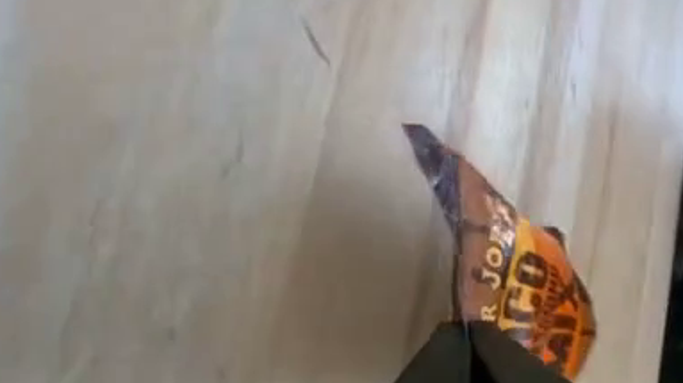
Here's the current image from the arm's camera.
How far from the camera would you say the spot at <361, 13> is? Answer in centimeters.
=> roughly 15.9 centimeters
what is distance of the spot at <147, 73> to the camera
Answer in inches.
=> roughly 4.7 inches
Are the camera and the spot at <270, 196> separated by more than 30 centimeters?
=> no
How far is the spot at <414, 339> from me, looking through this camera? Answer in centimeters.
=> roughly 17.2 centimeters
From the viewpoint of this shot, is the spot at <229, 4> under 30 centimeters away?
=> yes
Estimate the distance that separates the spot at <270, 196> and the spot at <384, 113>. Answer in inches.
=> roughly 1.8 inches
